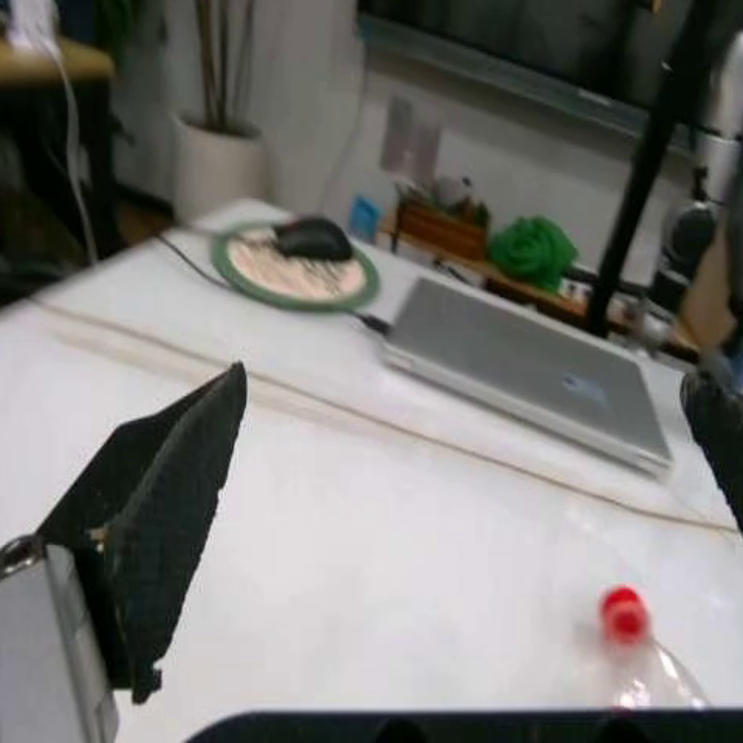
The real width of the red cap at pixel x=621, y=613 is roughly 2.9 cm.
